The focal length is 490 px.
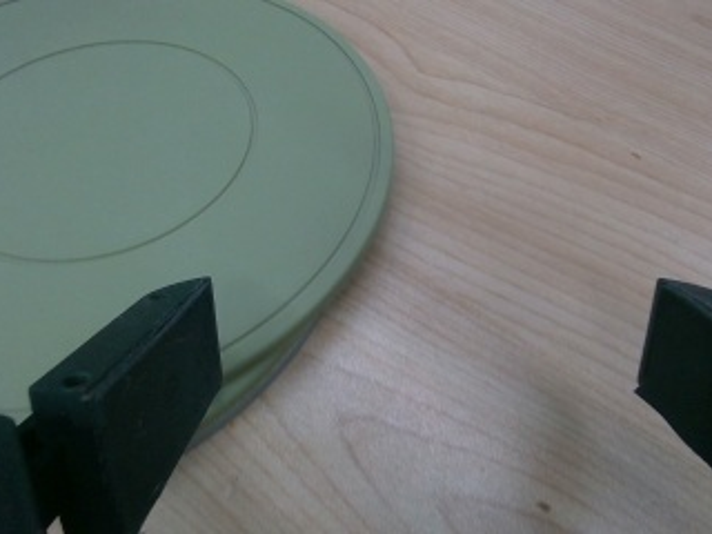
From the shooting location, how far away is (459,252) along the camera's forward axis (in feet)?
0.448

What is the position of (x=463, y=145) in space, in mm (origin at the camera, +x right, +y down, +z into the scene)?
(36, -40, 158)

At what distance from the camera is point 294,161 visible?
0.124m

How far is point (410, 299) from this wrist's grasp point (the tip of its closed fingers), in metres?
0.017

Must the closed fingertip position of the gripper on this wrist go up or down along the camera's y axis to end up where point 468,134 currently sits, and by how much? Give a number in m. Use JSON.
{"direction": "up", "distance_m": 0.051}

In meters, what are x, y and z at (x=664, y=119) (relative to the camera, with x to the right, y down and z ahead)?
(0.110, -0.053, 0.165)

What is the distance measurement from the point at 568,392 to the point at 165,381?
9.2 cm

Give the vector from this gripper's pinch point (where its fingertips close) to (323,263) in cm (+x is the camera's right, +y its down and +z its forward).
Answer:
(-2.4, -0.7, 0.6)

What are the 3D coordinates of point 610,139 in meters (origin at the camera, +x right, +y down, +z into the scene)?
(0.087, -0.044, 0.160)

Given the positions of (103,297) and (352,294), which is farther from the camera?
(352,294)

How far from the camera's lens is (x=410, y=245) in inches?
5.42

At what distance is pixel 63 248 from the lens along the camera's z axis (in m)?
0.106

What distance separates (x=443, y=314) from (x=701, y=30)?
0.178 m

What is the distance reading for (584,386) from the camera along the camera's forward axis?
117mm

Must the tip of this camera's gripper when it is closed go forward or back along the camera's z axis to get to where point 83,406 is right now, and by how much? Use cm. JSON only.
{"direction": "back", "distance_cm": 5.5}

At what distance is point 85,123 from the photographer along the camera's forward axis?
0.131m

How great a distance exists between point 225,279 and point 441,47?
13.4 centimetres

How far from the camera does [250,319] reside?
10.5cm

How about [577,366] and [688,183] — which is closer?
[577,366]

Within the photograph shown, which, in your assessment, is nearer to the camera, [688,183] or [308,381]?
[308,381]

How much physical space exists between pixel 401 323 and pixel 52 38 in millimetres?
137

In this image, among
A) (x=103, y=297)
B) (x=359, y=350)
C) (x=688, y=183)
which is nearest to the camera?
(x=103, y=297)

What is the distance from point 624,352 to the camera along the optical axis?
0.396 feet

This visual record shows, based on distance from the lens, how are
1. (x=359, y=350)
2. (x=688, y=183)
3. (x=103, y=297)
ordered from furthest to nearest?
(x=688, y=183) > (x=359, y=350) > (x=103, y=297)

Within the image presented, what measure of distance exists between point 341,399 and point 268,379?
18 millimetres

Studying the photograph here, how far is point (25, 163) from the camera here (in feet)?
0.395

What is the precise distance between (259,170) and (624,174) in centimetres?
11.5
